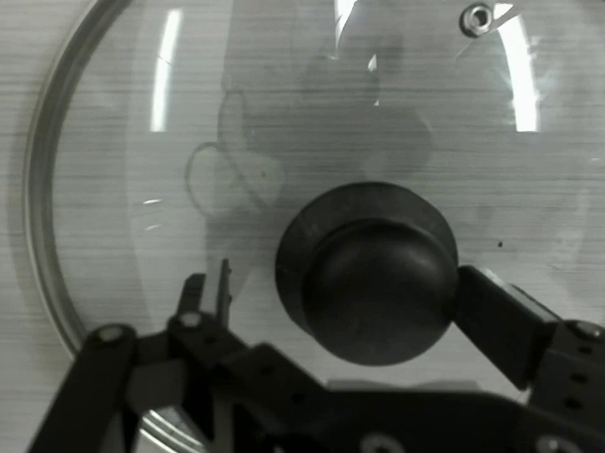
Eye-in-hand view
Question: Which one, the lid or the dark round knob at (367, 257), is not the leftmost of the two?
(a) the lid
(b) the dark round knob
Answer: b

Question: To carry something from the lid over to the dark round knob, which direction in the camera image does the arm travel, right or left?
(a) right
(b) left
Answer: a

